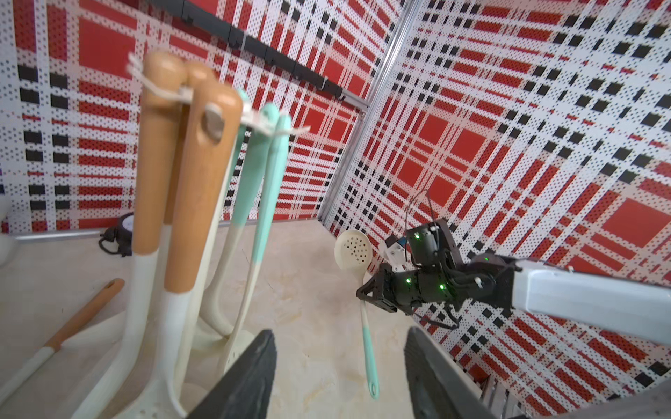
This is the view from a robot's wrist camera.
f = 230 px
When point 333,333 and the loose orange-handled utensil @ 72,326 are compared by distance to the camera, the closer is the loose orange-handled utensil @ 72,326.
When point 142,28 and point 327,199 are compared by distance to the camera, the closer is point 142,28.
When point 191,229 and point 363,46 are compared by distance to the camera, the closer is point 191,229.
When point 62,257 and point 478,320 are compared by distance to the camera, the closer is point 62,257.
